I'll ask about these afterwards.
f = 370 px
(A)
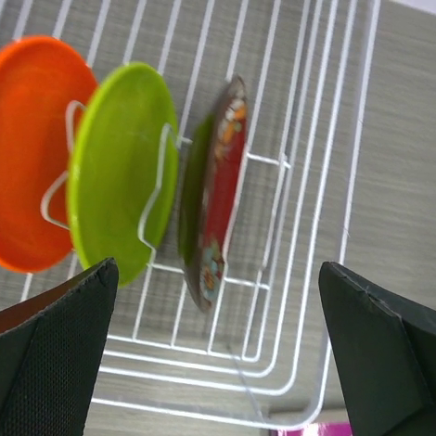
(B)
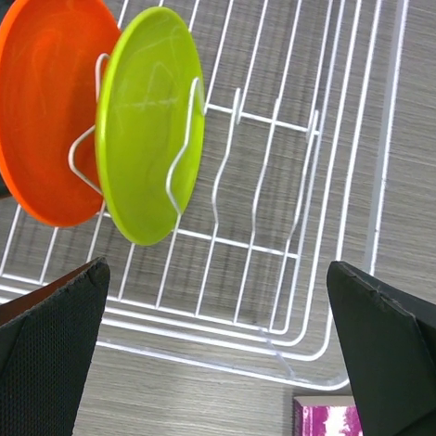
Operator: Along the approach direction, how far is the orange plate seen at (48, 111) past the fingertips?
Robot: 115 mm
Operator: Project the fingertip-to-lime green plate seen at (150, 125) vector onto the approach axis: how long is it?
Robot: 116 mm
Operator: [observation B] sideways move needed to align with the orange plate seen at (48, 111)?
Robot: Left 107 mm
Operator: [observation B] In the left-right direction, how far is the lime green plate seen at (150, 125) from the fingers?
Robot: Left 46 mm
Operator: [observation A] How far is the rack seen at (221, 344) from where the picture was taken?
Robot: 321 mm
